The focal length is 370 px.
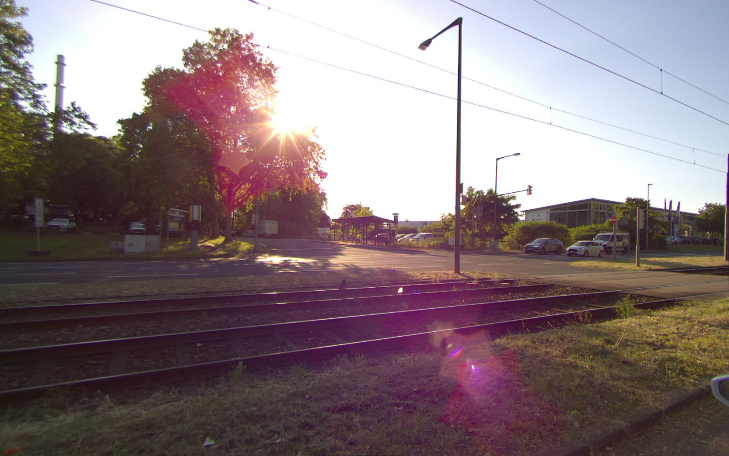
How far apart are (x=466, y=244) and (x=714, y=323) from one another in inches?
1462

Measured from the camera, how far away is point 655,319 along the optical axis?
245 inches

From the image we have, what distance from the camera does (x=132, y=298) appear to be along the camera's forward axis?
27.1 feet

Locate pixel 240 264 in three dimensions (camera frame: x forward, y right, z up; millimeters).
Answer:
(17838, -6063, -1544)

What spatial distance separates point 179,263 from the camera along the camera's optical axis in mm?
17803

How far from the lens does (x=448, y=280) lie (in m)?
12.2

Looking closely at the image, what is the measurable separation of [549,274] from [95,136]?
66.3 meters

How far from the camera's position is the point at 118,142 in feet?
111

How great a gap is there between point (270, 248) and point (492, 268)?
846 inches

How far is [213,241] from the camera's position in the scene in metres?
36.5

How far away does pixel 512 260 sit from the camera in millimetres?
23047

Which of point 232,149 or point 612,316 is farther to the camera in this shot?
point 232,149

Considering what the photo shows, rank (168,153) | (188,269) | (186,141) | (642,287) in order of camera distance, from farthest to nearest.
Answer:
(186,141) > (168,153) > (188,269) > (642,287)

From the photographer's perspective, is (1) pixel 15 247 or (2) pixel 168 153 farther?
(2) pixel 168 153

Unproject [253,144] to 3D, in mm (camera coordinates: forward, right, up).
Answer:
(33806, -10313, 7467)

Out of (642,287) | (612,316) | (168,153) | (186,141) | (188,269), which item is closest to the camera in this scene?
(612,316)

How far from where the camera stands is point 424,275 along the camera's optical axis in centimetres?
1307

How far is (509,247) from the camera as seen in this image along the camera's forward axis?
141ft

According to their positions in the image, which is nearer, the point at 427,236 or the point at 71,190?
the point at 427,236

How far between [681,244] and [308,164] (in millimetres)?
68972

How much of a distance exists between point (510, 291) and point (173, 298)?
870 centimetres

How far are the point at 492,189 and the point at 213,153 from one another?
29672 millimetres

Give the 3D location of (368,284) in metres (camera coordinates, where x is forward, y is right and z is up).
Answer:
(10.79, 0.04, -1.50)
